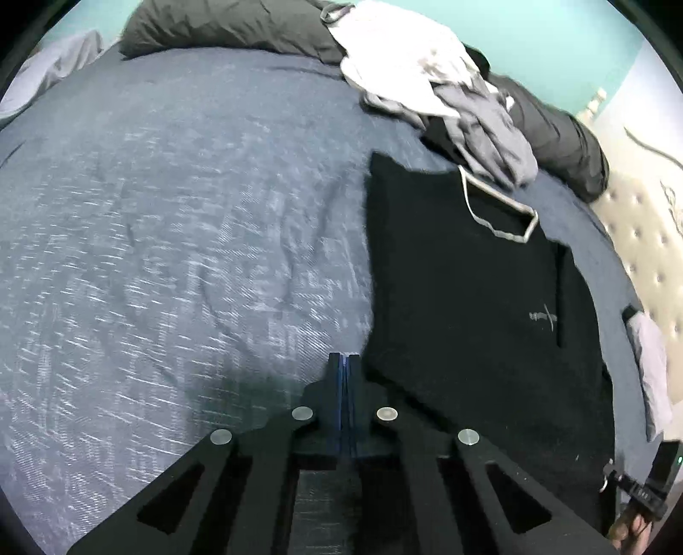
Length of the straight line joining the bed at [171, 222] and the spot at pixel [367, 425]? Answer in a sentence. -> It comes to 166mm.
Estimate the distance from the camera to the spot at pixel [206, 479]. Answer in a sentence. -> The depth is 47mm.
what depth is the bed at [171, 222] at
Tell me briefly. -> Maybe 145mm.
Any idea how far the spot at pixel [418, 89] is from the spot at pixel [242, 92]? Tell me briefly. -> Around 340mm.
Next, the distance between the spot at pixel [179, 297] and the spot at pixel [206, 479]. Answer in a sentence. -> I get 104mm.
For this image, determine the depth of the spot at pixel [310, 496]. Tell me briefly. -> Somewhere near 100mm.
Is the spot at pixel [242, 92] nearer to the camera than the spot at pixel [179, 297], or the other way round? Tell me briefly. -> The spot at pixel [179, 297], by the look of it.
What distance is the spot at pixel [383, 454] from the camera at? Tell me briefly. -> Depth: 64mm.
